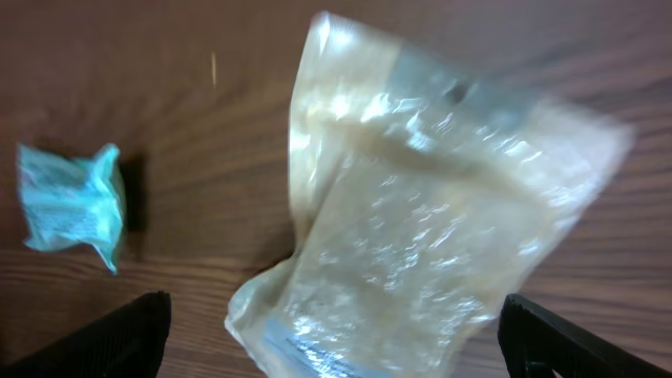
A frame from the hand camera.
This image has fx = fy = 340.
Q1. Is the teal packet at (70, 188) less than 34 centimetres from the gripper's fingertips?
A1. yes

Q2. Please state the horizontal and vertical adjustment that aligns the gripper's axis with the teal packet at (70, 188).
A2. 17.8 centimetres to the left, 2.4 centimetres down

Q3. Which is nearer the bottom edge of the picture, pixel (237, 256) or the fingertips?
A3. the fingertips

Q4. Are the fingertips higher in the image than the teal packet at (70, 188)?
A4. no

